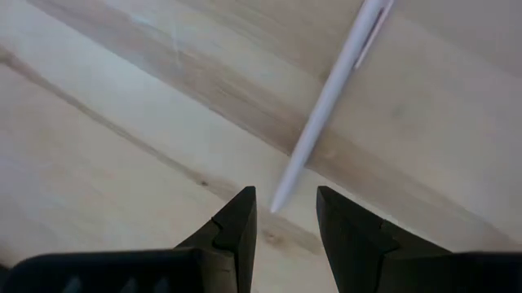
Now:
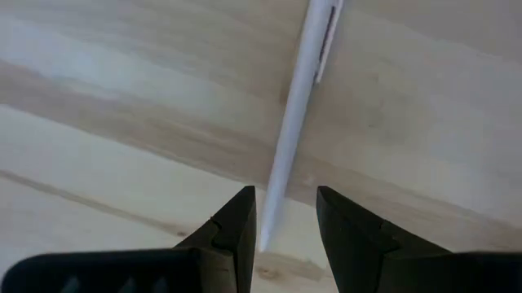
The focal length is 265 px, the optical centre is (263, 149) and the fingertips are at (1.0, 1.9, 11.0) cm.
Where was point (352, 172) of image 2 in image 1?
[369, 154]
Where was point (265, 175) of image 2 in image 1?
[292, 142]
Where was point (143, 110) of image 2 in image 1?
[203, 64]
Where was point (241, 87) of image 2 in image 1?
[291, 59]
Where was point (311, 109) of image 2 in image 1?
[346, 92]
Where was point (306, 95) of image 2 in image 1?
[344, 77]
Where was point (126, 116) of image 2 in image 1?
[187, 67]
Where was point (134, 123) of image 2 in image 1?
[192, 74]
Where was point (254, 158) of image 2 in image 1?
[286, 123]
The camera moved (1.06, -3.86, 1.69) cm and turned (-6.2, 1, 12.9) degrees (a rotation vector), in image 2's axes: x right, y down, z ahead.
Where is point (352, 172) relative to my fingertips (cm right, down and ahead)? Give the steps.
Same point in image 1: (369, 154)
Lens distortion: small
Corrected for the turn = (369, 154) rotated by (6.2, -1, -12.9) degrees = (360, 102)
Disparity in y = 102 - 172 = -70 px
Pixels from centre = 102 - 149 = -47 px
Depth = (focal length * move down - pixels from centre * move ahead) / disparity = (265 * (-3.86) - (-47) * 1.69) / (-70) = (-1022.9 - (-79.43)) / (-70) = -943.47 / (-70) = 13.5 cm
Right of the camera = (x - centre x) * depth / focal length = (352 - 263) * 13.5 / 265 = 4.5 cm
Down from the camera = (y - centre y) * depth / focal length = (172 - 149) * 13.5 / 265 = 1.2 cm
From the fingertips = (right, down, depth) - fingertips = (4.5, 1.2, 13.5) - (1.0, 1.9, 11.0) = (3.5, -0.7, 2.5) cm
Between the fingers? no
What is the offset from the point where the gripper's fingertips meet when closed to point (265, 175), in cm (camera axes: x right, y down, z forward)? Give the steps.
Same point in image 1: (292, 142)
Lens distortion: small
Corrected for the turn = (292, 142) rotated by (6.2, -1, -12.9) degrees = (282, 108)
Disparity in y = 108 - 175 = -67 px
Pixels from centre = 108 - 149 = -41 px
Depth = (focal length * move down - pixels from centre * move ahead) / disparity = (265 * (-3.86) - (-41) * 1.69) / (-67) = (-1022.9 - (-69.29)) / (-67) = -953.61 / (-67) = 14.2 cm
Right of the camera = (x - centre x) * depth / focal length = (265 - 263) * 14.2 / 265 = 0.1 cm
Down from the camera = (y - centre y) * depth / focal length = (175 - 149) * 14.2 / 265 = 1.4 cm
From the fingertips = (right, down, depth) - fingertips = (0.1, 1.4, 14.2) - (1.0, 1.9, 11.0) = (-0.9, -0.5, 3.2) cm
Between the fingers? no
